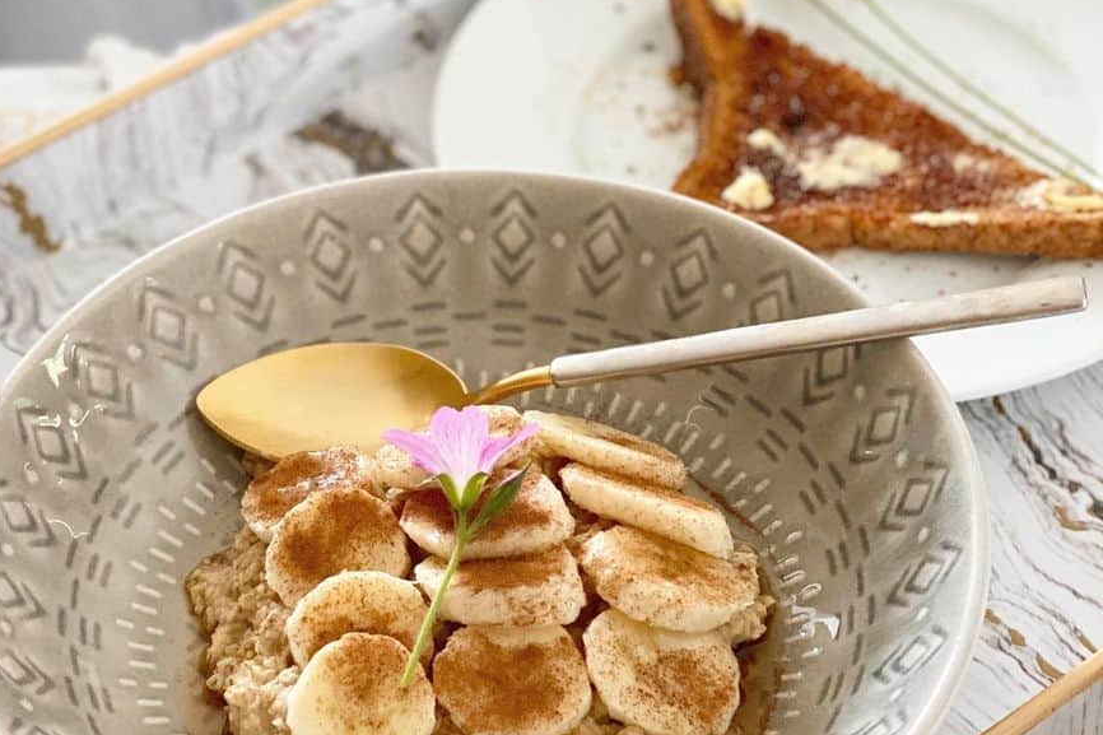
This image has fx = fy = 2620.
- the oatmeal porridge depth (millimeters): 514
- the gold spoon actual length (millimeters): 198
- real length of the banana slice near (668,580) (millimeters): 36
- object length the spoon handle near (825,329) (millimeters): 114
- the banana slice near (668,580) range from camera (millimeters): 520
